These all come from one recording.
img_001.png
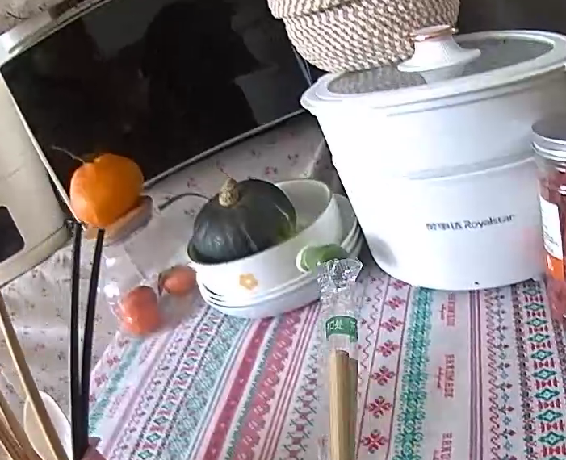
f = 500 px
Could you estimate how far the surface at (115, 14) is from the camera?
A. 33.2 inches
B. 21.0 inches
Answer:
B
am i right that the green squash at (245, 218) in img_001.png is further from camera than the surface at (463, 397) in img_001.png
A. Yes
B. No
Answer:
A
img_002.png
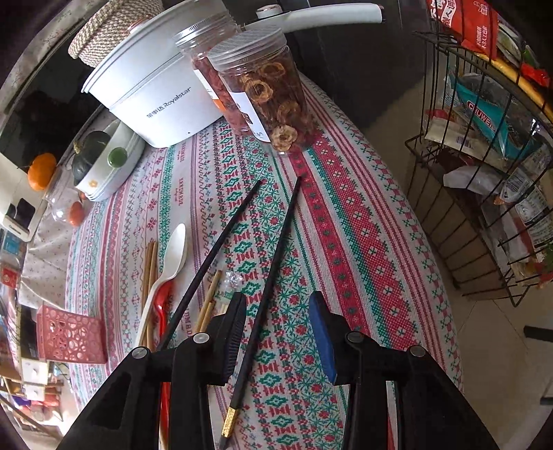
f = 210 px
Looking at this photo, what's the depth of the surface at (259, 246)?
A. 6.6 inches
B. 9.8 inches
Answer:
A
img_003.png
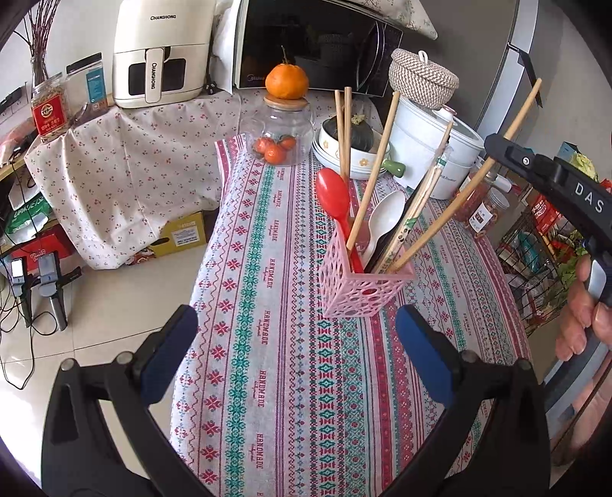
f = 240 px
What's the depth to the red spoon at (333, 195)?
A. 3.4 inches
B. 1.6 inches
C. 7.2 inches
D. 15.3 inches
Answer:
C
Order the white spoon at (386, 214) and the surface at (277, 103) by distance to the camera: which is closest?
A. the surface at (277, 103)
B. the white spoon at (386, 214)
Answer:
B
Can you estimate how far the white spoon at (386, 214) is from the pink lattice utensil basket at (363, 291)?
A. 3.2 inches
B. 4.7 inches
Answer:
A
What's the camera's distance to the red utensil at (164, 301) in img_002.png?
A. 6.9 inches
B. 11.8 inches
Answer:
A
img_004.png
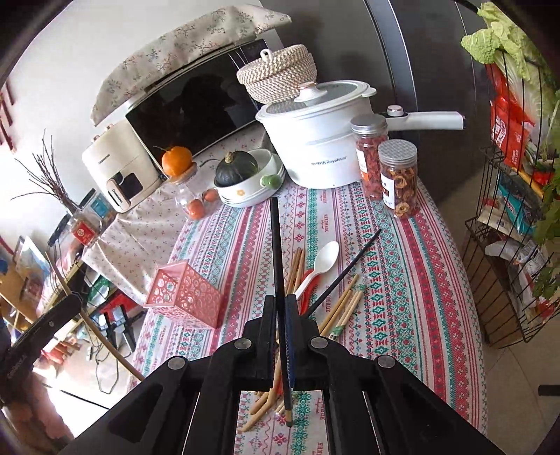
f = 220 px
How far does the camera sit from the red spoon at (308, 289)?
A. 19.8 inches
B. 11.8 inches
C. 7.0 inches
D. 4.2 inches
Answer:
B
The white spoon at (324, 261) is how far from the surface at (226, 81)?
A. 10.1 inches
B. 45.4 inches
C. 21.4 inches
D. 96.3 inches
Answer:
C
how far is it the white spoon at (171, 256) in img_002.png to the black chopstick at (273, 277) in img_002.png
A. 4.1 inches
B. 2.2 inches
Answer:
A
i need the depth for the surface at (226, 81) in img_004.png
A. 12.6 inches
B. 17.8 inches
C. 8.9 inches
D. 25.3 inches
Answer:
B
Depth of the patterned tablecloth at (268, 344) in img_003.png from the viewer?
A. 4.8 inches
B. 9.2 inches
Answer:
B
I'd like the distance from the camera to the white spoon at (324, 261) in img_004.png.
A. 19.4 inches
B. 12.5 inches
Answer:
B
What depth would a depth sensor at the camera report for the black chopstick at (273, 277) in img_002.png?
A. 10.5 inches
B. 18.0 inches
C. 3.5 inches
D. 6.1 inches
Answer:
D
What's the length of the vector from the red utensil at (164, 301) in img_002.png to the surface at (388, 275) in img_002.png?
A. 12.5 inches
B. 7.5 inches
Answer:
B
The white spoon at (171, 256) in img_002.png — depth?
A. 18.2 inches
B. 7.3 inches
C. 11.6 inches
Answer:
B
